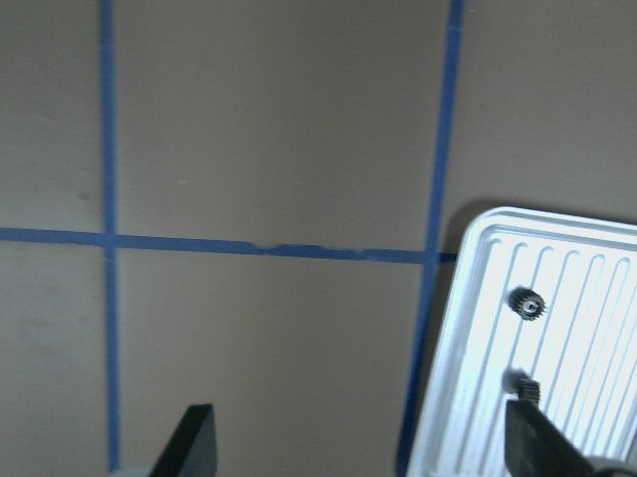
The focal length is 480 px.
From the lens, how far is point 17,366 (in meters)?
0.379

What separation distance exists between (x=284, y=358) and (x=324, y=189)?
0.138m

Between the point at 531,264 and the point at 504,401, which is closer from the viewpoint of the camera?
the point at 531,264

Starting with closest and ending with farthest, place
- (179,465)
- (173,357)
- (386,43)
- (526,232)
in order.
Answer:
(179,465) → (386,43) → (526,232) → (173,357)

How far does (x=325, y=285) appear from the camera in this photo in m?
0.364

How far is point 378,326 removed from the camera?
1.220ft

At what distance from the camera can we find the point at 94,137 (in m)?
0.339

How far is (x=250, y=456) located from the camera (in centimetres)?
39.7

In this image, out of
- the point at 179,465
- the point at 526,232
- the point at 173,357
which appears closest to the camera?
the point at 179,465

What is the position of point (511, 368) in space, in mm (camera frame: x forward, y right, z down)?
(378, 153, 104)

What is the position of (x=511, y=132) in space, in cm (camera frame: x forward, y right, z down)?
(33.9, 13.7, -7.5)

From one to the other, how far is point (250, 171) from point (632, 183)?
0.279 meters

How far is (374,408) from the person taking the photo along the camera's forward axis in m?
0.388

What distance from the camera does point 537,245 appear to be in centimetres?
35.5

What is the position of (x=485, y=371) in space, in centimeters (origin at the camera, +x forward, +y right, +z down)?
(37.9, 13.3, 10.6)

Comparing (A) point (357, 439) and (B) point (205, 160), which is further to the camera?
(A) point (357, 439)

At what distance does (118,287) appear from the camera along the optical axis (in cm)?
36.4

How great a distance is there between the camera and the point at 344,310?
1.210ft

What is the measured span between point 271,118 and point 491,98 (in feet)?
0.507

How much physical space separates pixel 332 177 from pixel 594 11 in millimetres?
210

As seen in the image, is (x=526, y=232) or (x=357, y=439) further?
(x=357, y=439)

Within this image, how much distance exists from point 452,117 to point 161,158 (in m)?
0.208

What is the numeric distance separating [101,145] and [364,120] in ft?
0.614
